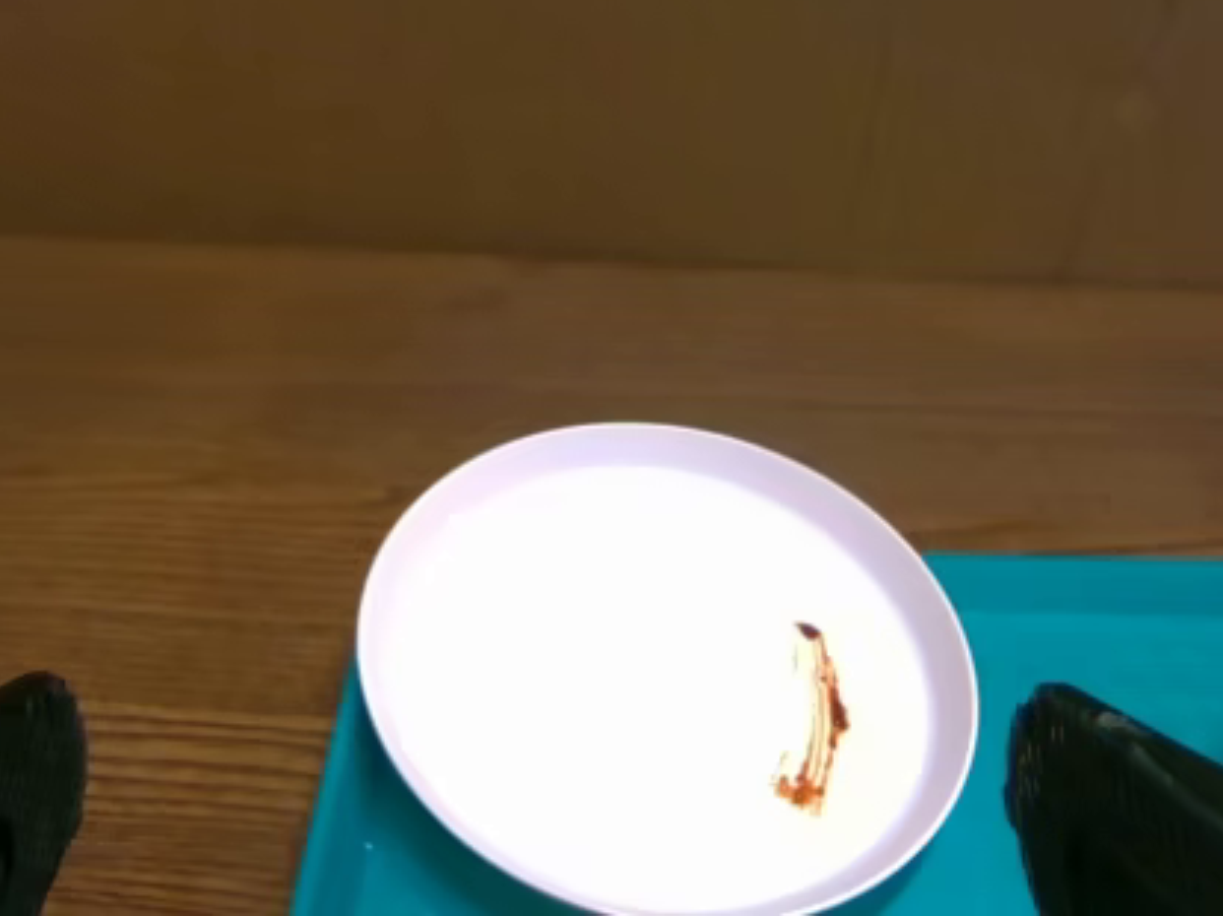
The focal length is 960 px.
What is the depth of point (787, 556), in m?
0.34
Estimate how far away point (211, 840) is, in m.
0.26
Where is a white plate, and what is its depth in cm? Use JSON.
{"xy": [607, 574], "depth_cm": 33.7}
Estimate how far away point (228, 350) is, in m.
0.50
